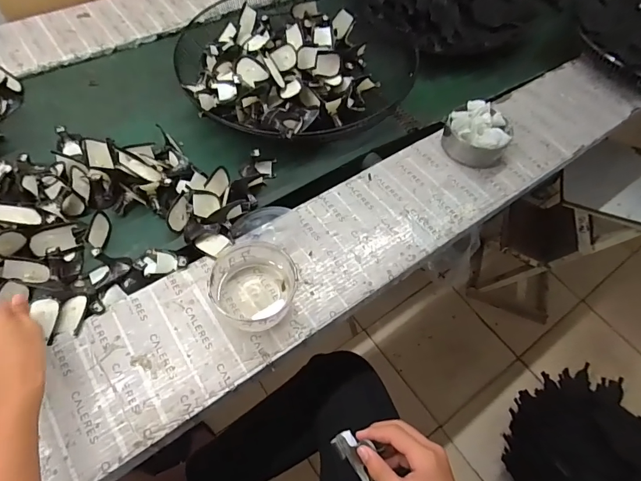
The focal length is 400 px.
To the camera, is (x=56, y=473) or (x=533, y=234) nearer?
(x=56, y=473)

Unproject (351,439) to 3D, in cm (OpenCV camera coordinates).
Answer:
(3.7, 23.7, 47.5)

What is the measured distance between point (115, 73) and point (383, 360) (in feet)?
3.902

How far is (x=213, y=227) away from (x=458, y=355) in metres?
1.138

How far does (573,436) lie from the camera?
124.2cm

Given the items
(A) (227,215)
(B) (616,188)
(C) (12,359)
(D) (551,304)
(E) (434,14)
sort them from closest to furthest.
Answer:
1. (C) (12,359)
2. (A) (227,215)
3. (E) (434,14)
4. (B) (616,188)
5. (D) (551,304)

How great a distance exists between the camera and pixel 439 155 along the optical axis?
77.5cm

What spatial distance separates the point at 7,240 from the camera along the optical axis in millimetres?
563

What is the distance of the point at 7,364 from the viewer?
432mm

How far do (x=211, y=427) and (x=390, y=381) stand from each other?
0.621m

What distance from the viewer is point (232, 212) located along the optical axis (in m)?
0.656

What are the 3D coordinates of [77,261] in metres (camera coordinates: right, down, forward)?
(-0.378, 0.032, 0.622)

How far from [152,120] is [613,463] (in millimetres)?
1542

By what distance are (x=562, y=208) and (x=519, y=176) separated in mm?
550

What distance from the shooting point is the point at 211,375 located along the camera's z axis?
0.528 m

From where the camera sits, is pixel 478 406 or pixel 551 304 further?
pixel 551 304

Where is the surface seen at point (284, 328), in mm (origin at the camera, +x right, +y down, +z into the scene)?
(-51, 125, 571)

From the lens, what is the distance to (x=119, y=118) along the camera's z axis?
80.8 centimetres

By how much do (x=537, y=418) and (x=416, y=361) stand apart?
404mm

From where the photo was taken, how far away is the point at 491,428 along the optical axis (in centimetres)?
126.2

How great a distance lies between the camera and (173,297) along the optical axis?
58.2 cm

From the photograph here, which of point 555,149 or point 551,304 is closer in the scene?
point 555,149

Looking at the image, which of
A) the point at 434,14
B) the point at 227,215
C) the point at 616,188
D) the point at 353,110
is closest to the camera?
the point at 227,215
